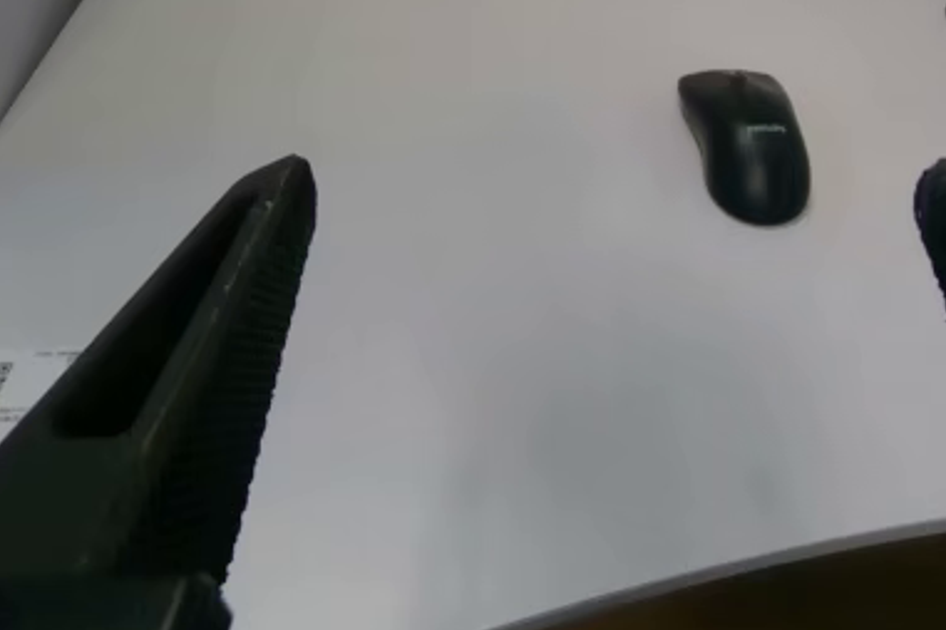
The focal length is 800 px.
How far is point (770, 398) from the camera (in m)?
0.34
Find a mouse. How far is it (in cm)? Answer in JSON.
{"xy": [736, 105], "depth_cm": 43.0}
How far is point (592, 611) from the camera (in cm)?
28.1
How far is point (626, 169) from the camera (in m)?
0.44
